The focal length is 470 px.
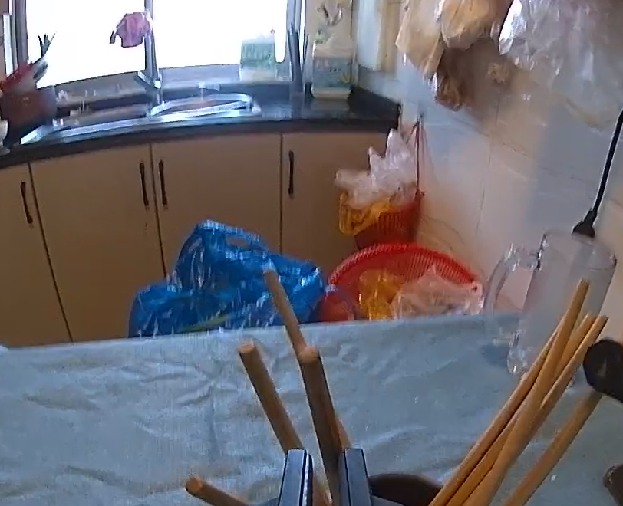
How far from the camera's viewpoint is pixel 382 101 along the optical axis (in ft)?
4.804

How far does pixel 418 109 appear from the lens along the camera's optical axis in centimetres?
121.9

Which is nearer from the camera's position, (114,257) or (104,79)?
(114,257)

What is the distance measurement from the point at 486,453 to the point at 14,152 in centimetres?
141.3

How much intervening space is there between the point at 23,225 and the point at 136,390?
111.2cm

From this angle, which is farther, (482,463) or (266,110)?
(266,110)

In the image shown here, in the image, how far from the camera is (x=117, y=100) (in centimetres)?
164.4

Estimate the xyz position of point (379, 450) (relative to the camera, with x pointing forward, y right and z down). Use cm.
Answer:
(36.4, 5.6, 16.2)

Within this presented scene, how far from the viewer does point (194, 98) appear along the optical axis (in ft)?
5.275

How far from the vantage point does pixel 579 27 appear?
0.525 m

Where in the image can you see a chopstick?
(318, 389)

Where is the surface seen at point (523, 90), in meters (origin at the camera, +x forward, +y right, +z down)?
(0.764, 0.375, -0.310)

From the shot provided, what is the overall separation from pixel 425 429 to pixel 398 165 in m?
0.855

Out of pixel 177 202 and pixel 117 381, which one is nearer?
pixel 117 381

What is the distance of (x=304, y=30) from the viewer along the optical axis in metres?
1.685

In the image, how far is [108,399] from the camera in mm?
403

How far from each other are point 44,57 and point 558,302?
1693mm

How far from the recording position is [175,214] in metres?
1.348
